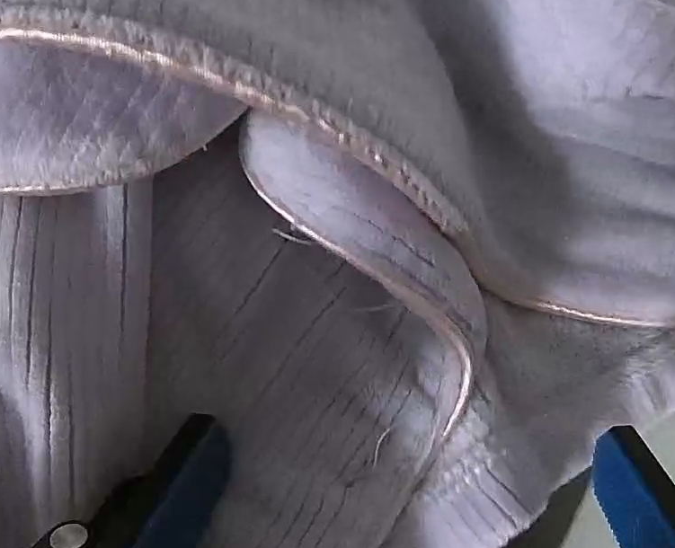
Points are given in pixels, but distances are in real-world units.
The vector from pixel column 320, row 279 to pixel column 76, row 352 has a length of 52 mm.
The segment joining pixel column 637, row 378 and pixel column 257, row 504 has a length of 103 mm.
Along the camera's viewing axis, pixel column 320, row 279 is 115 mm out.
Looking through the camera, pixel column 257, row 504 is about 103 mm away.
